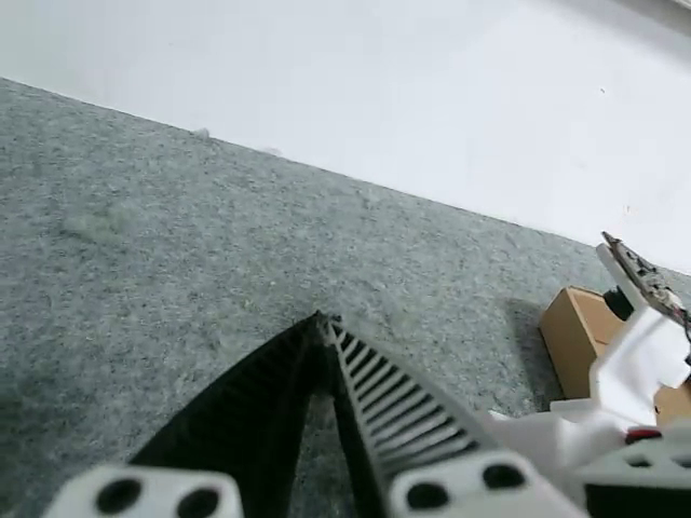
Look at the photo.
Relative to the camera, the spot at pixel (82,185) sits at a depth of three hundred twenty-two millimetres.
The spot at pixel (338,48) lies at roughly four hundred one millimetres from the camera.
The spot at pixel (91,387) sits two hundred eighteen millimetres from the camera.
